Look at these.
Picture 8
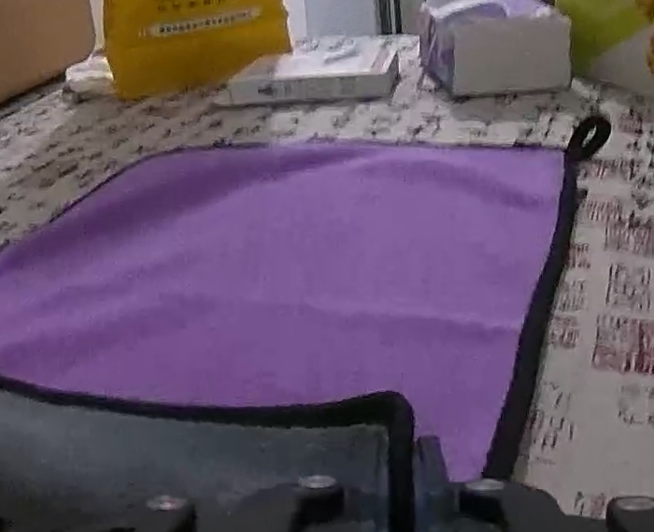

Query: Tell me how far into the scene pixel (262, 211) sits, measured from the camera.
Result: 35.8cm
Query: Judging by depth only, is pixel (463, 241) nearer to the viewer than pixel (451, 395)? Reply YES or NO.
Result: NO
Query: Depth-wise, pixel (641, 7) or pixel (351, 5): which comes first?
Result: Pixel (641, 7)
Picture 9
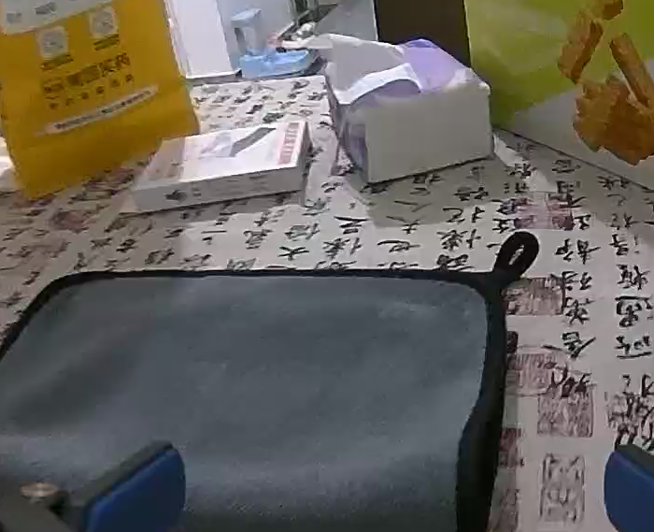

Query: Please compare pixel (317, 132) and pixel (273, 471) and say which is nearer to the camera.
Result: Pixel (273, 471)
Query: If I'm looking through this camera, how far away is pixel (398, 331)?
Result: 34.8cm
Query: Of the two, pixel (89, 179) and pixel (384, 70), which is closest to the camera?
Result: Pixel (384, 70)
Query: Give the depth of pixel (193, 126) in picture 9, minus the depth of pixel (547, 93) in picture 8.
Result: 13.8cm
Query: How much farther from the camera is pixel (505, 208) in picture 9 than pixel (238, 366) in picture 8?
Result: 20.3cm
